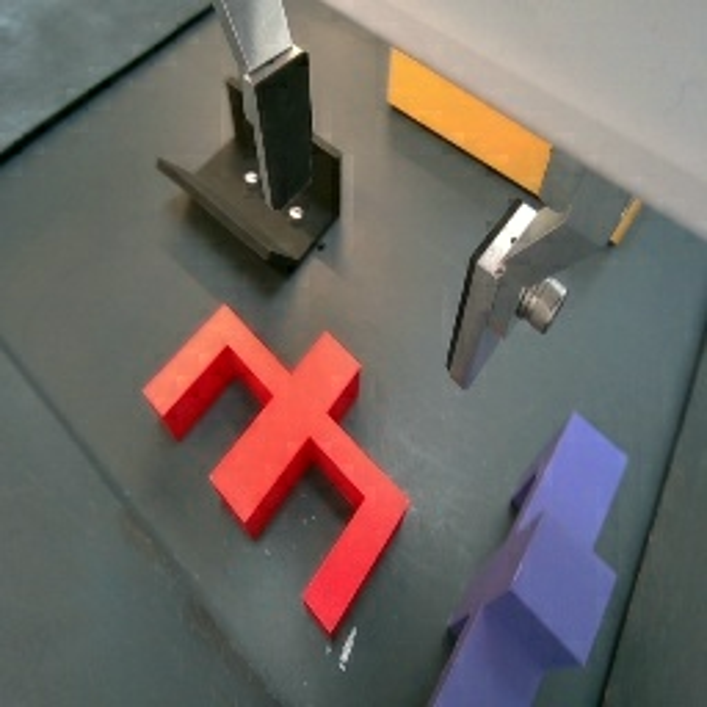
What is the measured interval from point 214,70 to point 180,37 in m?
0.064

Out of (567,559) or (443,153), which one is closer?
(567,559)

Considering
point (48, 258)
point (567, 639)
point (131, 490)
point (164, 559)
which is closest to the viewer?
point (567, 639)

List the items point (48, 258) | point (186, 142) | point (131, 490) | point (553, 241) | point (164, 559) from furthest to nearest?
point (186, 142)
point (48, 258)
point (131, 490)
point (164, 559)
point (553, 241)

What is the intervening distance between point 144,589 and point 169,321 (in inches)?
5.86

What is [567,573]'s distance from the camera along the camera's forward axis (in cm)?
16.1

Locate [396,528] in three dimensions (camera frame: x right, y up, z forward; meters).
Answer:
(0.029, -0.077, 0.250)

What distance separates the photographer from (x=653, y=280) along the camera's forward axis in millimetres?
347

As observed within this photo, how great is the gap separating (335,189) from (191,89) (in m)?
0.199

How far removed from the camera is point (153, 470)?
0.909 feet

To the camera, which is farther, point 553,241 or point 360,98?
point 360,98

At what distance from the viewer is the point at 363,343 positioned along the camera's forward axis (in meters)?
0.318

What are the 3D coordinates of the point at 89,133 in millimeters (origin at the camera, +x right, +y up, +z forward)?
(-242, 156, 404)

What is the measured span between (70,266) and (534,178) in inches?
15.30

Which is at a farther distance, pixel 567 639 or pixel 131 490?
pixel 131 490

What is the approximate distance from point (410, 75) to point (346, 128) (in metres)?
0.068

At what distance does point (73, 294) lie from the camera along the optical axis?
0.331 meters

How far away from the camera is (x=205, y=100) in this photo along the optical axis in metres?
0.427

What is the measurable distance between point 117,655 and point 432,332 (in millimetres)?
242

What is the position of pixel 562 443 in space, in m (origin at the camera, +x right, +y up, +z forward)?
(0.110, -0.034, 0.217)

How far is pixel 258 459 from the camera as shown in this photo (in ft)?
0.820

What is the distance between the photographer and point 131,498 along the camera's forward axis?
0.270m

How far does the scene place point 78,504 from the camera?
0.799 feet
